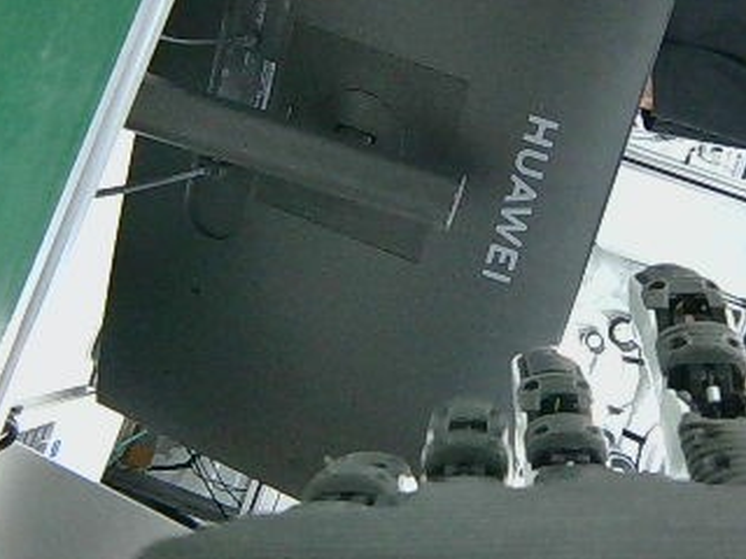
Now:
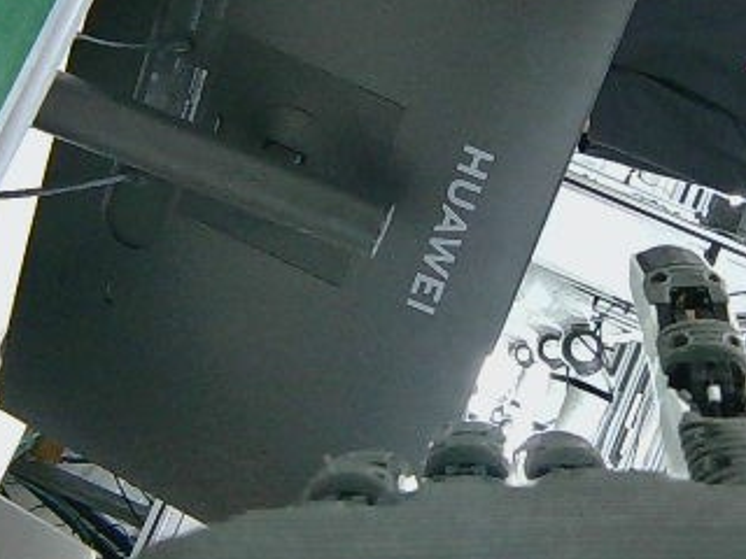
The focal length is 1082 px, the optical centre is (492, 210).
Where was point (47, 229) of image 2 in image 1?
[134, 225]
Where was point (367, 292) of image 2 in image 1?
[442, 266]
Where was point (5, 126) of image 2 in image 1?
[112, 98]
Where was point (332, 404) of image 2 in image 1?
[415, 377]
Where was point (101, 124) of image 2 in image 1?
[179, 118]
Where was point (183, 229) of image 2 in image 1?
[261, 217]
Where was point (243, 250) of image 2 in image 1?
[321, 233]
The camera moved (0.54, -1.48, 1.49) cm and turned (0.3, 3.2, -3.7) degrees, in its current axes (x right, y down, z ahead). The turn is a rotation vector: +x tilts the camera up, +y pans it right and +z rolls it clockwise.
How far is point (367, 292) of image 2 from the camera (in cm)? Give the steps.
Same point in image 1: (442, 266)
Lens distortion: small
Without the rotation = (442, 266) rotated by (-0.3, -3.2, 3.7) degrees = (378, 267)
Parallax in y = 267 − 292 = -25 px
Pixels from centre = 267 − 210 = 57 px
Depth = (focal length × move down − pixels from centre × move ahead) / parallax = (1082 × (-1.48) − 57 × 1.49) / (-25) = (-1601.36 − 84.93) / (-25) = -1686.29 / (-25) = 67.5 cm
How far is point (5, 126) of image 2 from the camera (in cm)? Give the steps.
Same point in image 1: (112, 98)
Lens distortion: small
Without the rotation = (112, 98) rotated by (-0.3, -3.2, 3.7) degrees = (51, 75)
Parallax in y = 75 − 126 = -51 px
Pixels from centre = 75 − 210 = -135 px
Depth = (focal length × move down − pixels from centre × move ahead) / parallax = (1082 × (-1.48) − (-135) × 1.49) / (-51) = (-1601.36 − (-201.15)) / (-51) = -1400.21 / (-51) = 27.5 cm
